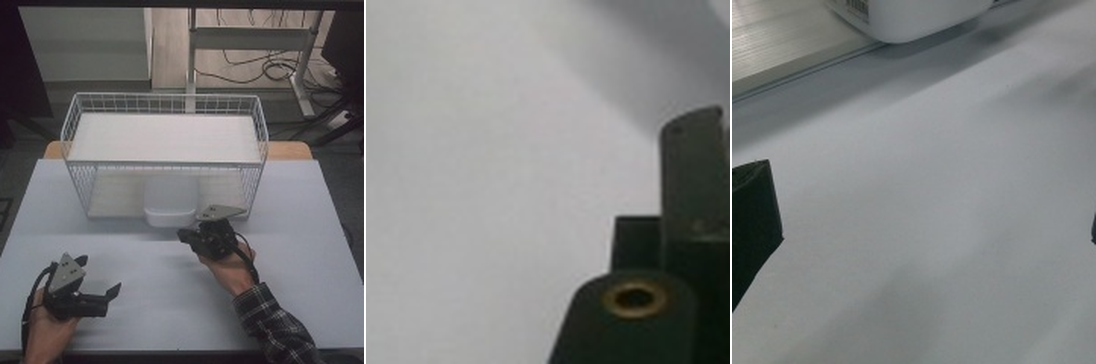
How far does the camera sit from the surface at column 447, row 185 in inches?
roughly 8.1 inches
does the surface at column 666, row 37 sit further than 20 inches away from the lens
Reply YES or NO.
NO
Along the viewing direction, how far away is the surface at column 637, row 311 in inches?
roughly 2.7 inches
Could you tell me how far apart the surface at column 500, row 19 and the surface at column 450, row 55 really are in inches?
roughly 0.7 inches
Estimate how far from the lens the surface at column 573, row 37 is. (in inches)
roughly 8.8 inches
